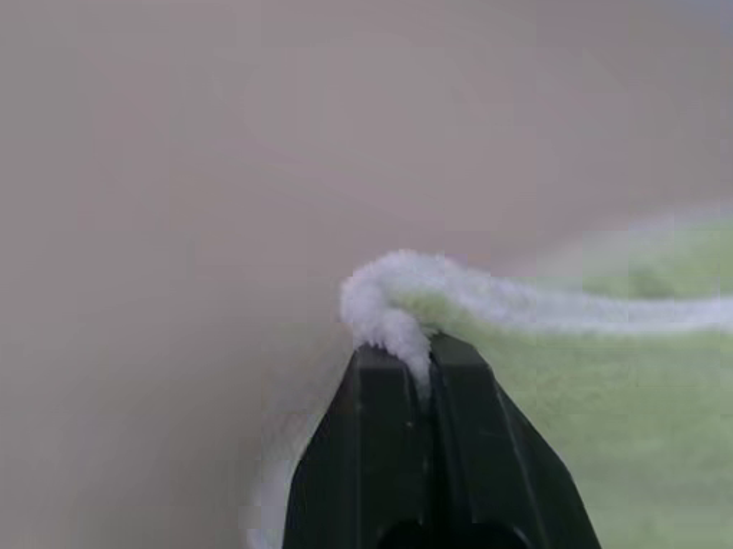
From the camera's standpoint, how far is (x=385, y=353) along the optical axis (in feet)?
0.272

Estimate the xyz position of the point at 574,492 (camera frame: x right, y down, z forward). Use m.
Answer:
(0.024, 0.025, 0.065)

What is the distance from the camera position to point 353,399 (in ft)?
0.234

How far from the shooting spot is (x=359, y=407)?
6.9 centimetres

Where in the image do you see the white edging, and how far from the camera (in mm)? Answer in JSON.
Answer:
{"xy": [388, 314], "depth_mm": 93}

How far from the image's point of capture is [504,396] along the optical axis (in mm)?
73

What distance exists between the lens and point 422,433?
7.0 cm

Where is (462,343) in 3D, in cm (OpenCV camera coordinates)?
(1.5, 1.1, 8.6)

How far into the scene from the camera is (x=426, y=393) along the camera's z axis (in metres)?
0.075

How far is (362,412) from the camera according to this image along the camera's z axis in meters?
0.068

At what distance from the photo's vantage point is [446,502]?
6.1 cm
